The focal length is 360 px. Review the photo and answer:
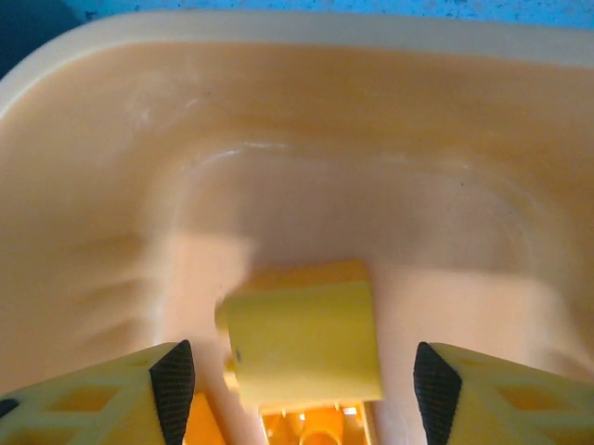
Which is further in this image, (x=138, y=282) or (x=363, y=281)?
(x=138, y=282)

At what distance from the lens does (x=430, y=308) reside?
12.0 centimetres

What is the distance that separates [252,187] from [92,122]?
0.055 meters

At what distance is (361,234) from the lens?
0.122m

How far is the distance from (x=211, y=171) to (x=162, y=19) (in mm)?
64

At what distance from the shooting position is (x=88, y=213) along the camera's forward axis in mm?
103

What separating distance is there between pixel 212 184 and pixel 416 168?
0.227ft

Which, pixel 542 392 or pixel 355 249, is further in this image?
pixel 355 249

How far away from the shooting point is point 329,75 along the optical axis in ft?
0.229

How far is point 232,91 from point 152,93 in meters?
0.018

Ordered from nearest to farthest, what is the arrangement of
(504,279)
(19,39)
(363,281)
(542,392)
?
(542,392)
(363,281)
(504,279)
(19,39)

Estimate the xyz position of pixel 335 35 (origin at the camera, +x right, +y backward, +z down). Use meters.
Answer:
(0.006, -0.060, -0.032)

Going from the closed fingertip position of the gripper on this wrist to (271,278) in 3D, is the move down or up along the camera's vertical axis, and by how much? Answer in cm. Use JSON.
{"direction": "up", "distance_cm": 1.8}

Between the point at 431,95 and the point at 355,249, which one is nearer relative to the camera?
the point at 431,95

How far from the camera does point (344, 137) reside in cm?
10.9

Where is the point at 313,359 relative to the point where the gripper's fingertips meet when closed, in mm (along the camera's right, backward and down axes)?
(3, -3, 0)

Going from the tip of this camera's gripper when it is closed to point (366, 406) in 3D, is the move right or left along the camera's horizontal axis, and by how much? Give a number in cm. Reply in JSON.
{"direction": "right", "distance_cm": 1.8}

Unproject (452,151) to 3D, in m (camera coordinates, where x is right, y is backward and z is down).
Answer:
(0.045, -0.105, -0.022)

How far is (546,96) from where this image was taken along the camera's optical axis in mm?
62

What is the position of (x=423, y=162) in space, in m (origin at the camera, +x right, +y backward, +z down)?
(0.039, -0.113, -0.020)

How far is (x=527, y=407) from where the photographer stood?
7.0cm

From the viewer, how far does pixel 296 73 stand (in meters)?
0.070

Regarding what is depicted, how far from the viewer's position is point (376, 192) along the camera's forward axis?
0.393ft

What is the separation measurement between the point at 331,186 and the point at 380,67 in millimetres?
60

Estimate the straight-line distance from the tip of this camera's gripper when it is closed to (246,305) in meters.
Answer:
0.021

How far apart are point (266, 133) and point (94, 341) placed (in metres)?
0.087

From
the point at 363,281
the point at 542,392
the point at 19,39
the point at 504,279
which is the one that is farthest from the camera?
the point at 19,39
